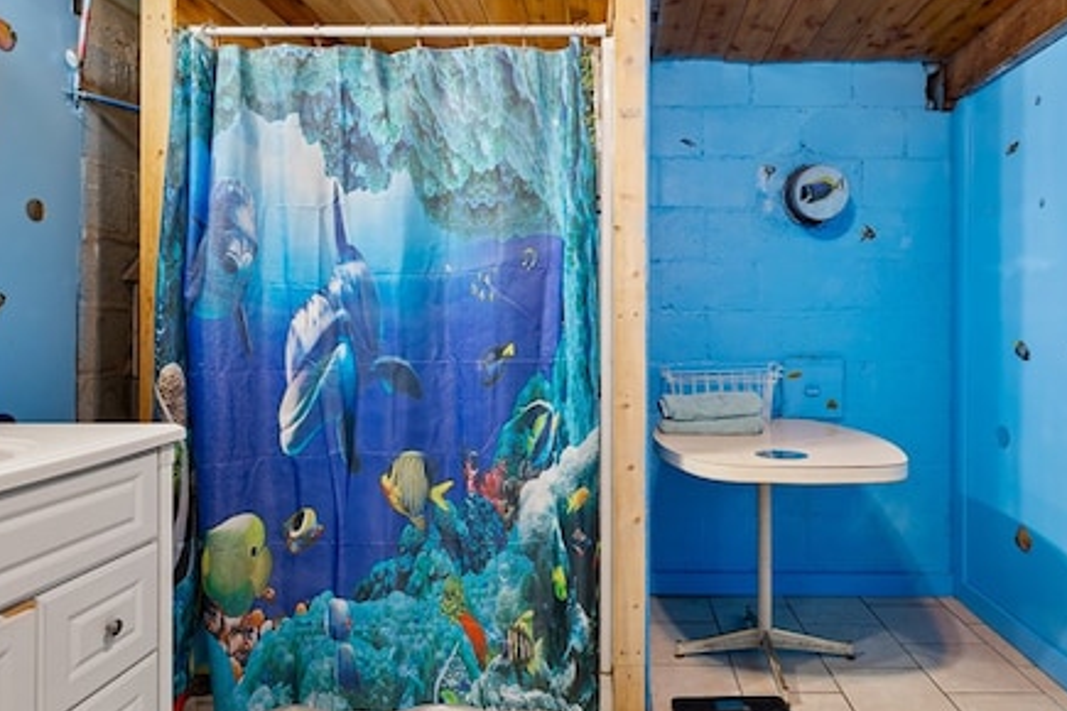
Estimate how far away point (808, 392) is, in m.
2.938
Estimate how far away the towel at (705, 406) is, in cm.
250.4
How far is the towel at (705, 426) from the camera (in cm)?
246.9
